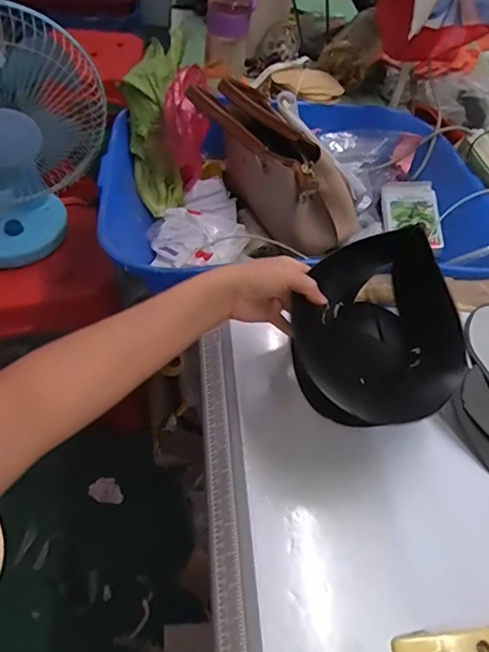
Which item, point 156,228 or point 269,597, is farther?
point 156,228

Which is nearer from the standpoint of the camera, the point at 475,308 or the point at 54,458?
the point at 475,308

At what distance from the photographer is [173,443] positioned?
1213 millimetres

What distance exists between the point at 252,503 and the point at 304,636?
113mm

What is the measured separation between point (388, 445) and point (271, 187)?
0.441m

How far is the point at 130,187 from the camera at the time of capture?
839mm

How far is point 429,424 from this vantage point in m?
0.535

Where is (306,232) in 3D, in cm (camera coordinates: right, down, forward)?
(9.7, -14.7, 79.7)

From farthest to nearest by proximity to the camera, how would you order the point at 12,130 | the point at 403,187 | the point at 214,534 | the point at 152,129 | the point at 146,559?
the point at 146,559 > the point at 403,187 > the point at 152,129 > the point at 12,130 > the point at 214,534

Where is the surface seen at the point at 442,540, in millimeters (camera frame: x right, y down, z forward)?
(184, 200, 479)

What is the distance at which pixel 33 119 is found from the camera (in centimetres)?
75.5

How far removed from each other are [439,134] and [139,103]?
1.870 ft

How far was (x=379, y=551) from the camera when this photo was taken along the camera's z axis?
0.474m

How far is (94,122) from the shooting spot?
82.3 cm

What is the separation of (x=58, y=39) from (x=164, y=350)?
0.504 metres

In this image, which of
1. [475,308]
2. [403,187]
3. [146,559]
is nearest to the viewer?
[475,308]

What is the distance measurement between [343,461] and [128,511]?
2.675 feet

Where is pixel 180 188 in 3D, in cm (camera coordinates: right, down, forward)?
(-10.9, -23.5, 87.3)

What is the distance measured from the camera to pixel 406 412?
1.469 ft

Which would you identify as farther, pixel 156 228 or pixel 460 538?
pixel 156 228

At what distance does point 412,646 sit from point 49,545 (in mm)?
891

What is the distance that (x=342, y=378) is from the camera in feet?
1.498

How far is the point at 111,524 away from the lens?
117.4 cm
